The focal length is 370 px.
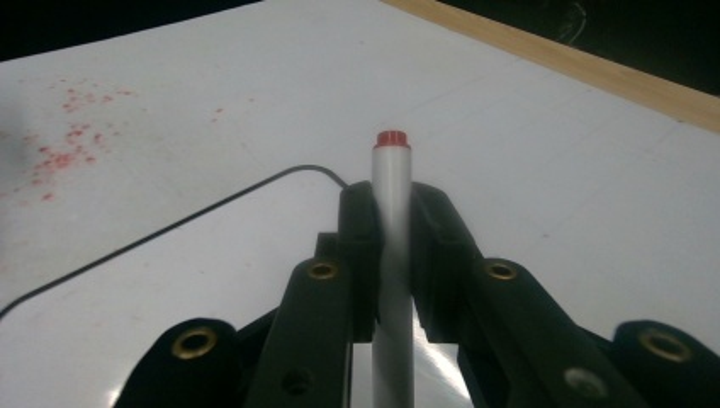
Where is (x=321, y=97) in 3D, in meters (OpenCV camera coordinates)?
(-0.027, -0.077, 0.267)

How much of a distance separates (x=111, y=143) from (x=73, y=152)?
21 mm

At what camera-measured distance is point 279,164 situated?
0.216 meters

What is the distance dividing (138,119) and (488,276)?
0.860 feet

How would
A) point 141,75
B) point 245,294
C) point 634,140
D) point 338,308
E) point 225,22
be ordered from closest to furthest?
1. point 338,308
2. point 245,294
3. point 634,140
4. point 141,75
5. point 225,22

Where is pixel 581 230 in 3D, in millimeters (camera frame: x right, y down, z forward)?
(108, 13, 179)

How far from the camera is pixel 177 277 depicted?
159 mm

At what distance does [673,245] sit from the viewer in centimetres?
17.2

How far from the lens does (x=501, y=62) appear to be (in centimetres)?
30.4

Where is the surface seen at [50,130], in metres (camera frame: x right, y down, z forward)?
(-0.206, -0.049, 0.244)

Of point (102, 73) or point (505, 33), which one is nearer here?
point (102, 73)

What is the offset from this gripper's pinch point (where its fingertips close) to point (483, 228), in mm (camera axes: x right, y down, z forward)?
(51, 6, 67)

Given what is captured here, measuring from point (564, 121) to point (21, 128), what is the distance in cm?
36.2

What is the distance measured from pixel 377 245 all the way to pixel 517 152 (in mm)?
173

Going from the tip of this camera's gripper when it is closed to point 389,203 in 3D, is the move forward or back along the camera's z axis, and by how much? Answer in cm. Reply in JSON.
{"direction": "back", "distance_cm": 1.9}

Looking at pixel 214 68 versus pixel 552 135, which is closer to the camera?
pixel 552 135

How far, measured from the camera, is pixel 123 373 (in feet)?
0.430

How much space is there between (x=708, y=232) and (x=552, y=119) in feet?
0.345

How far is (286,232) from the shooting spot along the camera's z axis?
177 millimetres

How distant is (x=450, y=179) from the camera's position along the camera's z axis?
20.5 centimetres

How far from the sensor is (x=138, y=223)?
0.185m

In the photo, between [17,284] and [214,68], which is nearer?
[17,284]

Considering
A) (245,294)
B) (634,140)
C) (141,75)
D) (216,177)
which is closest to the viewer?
(245,294)

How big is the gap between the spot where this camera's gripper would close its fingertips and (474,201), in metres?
0.096

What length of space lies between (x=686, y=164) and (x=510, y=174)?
10.5 cm

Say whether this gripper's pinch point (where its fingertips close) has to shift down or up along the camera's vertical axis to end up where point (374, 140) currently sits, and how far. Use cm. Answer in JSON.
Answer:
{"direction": "up", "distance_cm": 4.6}

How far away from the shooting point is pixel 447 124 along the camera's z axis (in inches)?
9.52
